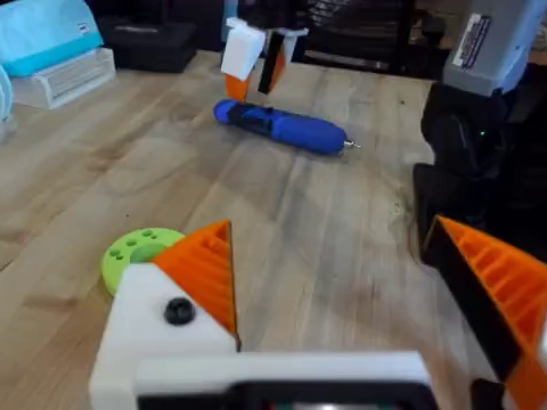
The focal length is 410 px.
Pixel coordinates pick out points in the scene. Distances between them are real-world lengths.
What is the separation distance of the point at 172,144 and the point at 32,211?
0.215 metres

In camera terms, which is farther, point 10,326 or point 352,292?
point 352,292

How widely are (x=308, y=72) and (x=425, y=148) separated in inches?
13.83

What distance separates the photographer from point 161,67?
81.4 cm

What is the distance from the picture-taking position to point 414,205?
20.33 inches

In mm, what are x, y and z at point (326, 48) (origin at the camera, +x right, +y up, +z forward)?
(213, 637, 1723)

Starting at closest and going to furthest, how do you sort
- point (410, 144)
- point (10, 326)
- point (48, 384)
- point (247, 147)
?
point (48, 384) < point (10, 326) < point (247, 147) < point (410, 144)

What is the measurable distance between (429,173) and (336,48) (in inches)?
51.11

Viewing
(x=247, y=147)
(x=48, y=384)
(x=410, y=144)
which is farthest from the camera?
(x=410, y=144)

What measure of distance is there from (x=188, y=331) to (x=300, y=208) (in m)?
0.372

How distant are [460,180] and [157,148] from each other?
15.01 inches

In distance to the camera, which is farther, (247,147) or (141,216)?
(247,147)

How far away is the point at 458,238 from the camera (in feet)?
0.603

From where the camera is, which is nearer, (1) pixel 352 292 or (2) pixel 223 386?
(2) pixel 223 386

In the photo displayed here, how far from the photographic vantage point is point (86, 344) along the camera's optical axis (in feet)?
1.026

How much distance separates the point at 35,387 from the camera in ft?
0.921

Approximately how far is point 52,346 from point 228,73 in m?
0.387

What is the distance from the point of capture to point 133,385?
103 millimetres

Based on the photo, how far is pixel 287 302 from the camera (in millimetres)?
372

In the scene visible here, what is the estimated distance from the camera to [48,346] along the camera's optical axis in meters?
0.308

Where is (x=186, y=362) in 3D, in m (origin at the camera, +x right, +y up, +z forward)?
(-0.022, -0.039, 0.102)

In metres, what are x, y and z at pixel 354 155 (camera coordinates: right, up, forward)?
(0.115, 0.071, 0.606)

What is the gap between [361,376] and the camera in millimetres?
100
